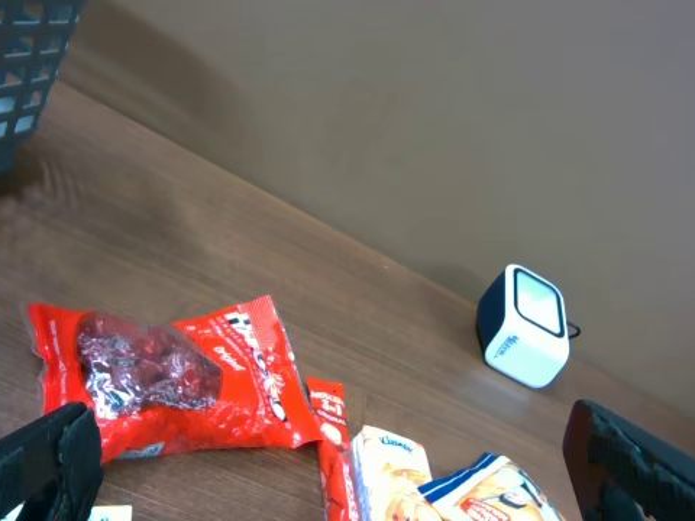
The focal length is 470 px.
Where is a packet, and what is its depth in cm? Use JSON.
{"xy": [491, 492], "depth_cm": 31.7}
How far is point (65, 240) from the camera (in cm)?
36.0
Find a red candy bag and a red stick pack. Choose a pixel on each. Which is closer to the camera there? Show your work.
Red candy bag: at (188, 385), depth ≈ 25.9 cm
Red stick pack: at (326, 391), depth ≈ 35.9 cm
Depths: 25.9 < 35.9
Answer: red candy bag
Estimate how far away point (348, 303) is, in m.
0.496
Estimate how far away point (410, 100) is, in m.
0.561
